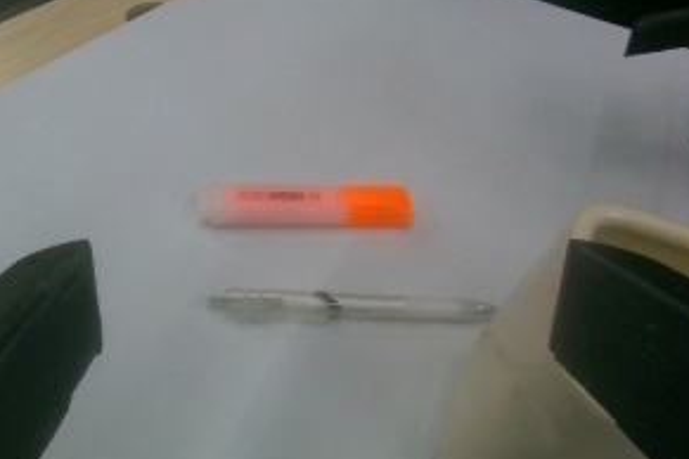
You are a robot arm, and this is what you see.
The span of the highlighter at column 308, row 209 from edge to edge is 2.3 cm.
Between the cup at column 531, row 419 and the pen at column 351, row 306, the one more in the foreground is the cup.
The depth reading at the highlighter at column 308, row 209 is 28.0 cm.
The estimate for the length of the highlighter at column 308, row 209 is 11.8 cm.
